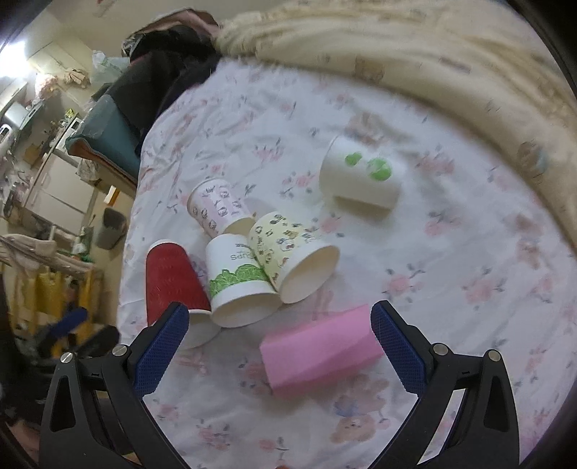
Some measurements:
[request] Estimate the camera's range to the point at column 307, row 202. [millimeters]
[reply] ~266 millimeters
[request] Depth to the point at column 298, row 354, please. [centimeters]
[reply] ~15.3 centimeters
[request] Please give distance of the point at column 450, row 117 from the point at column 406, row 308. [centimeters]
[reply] ~27.1 centimeters
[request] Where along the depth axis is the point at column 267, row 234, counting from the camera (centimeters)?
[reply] ~20.0 centimeters
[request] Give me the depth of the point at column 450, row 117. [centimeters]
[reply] ~21.0 centimeters
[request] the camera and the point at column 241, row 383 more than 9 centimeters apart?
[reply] yes
